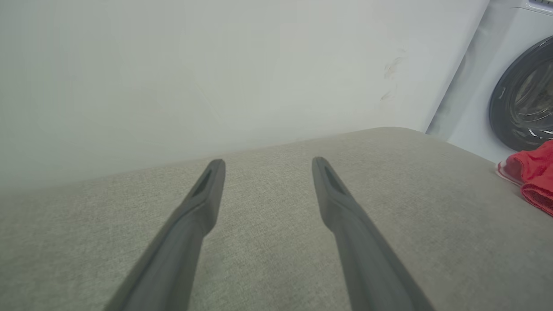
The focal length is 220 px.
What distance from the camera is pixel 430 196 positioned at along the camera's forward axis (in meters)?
0.266

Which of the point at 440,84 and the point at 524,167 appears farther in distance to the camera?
the point at 440,84

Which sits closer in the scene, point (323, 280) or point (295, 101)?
point (323, 280)

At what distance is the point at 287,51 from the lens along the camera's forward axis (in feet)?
1.484

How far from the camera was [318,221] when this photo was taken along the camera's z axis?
8.12 inches

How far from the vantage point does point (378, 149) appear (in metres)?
0.373

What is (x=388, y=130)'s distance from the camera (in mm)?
477

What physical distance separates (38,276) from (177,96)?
0.303 m

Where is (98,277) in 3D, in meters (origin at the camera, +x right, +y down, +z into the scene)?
(-0.115, 0.080, 0.142)

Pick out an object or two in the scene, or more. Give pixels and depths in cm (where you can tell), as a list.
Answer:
- white wall [194, 70]: 37.3 cm
- garment [542, 179]

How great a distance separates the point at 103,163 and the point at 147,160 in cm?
6.5

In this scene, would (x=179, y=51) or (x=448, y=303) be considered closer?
(x=448, y=303)

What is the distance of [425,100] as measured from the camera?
2.650ft

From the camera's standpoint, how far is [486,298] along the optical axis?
15.8 centimetres

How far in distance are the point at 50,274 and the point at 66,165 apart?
0.276 meters

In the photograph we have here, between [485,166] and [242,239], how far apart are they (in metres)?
0.444

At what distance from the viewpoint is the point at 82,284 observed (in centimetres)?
13.6

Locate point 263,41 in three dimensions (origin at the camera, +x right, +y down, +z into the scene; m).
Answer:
(-0.024, -0.219, 0.415)
